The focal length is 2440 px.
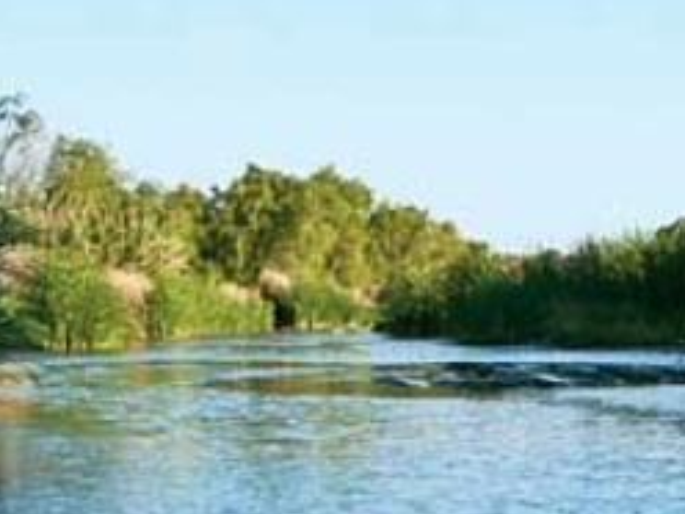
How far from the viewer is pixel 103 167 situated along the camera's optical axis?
51556 millimetres

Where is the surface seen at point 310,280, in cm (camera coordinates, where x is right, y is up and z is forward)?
(-78, -59, 6058)

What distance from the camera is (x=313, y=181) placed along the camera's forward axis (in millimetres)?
70468

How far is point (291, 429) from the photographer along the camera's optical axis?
15.8 meters

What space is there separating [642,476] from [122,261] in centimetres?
3399

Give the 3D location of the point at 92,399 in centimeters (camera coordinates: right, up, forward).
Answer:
(-202, -115, 1978)

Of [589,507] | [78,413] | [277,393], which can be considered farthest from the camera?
[277,393]

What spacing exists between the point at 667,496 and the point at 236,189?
190ft

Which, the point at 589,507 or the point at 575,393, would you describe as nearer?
the point at 589,507

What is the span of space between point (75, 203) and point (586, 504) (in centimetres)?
3493

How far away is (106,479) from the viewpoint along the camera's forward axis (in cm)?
1207

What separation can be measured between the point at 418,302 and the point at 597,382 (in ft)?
92.0

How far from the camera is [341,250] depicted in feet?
230

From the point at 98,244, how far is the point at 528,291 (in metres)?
8.00

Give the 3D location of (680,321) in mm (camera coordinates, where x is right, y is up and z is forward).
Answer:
(4921, -944, 35290)

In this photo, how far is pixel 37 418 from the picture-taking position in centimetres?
1692

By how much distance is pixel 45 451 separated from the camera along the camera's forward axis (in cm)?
1384

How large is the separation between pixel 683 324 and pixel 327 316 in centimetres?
2537

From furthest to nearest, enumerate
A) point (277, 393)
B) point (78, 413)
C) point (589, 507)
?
point (277, 393), point (78, 413), point (589, 507)

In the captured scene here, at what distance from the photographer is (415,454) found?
13.6m

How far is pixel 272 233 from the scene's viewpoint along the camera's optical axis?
215ft

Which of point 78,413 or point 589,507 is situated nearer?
point 589,507
